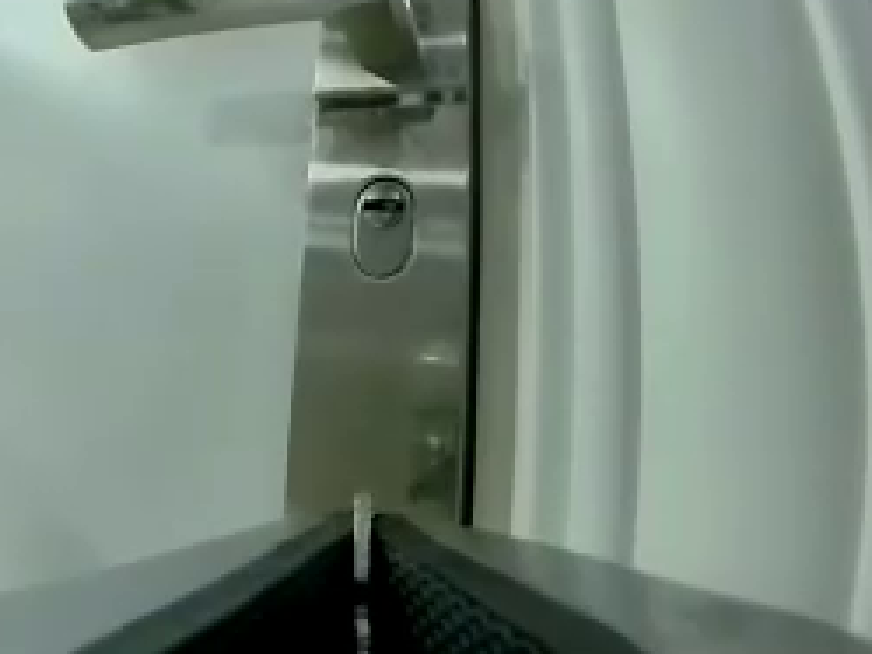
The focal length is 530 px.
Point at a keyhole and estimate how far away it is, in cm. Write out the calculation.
Location: (383, 222)
Edges: (383, 176), (383, 281)
Span in the image = 281 - 176 = 105 px
Actual span: about 3.9 cm
Depth = focal length * actual span / span in the image = 530 * 3.9 / 105 = 19.7 cm
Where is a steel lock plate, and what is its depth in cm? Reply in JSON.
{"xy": [397, 333], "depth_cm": 18.2}
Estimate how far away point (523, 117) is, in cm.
18.3
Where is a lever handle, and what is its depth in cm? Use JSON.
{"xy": [225, 5], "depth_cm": 16.4}
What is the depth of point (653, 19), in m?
0.15
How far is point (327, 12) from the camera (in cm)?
16.5
